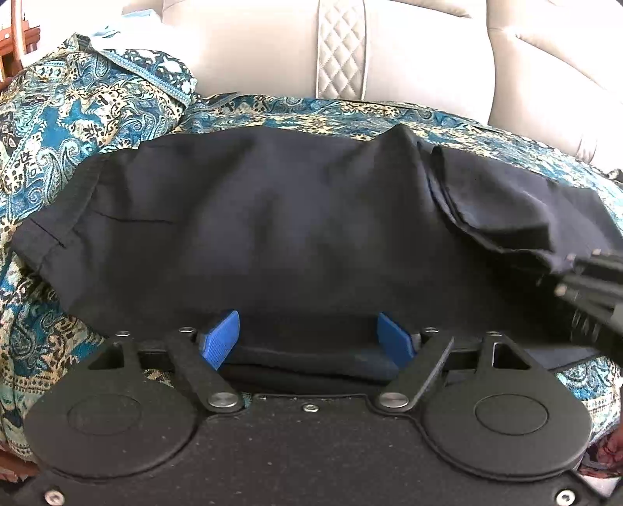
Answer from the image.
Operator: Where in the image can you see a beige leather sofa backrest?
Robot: (389, 51)
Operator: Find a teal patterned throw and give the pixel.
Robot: (78, 116)
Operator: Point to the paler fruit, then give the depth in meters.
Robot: Not visible.
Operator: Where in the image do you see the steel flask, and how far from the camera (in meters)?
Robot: Not in frame.
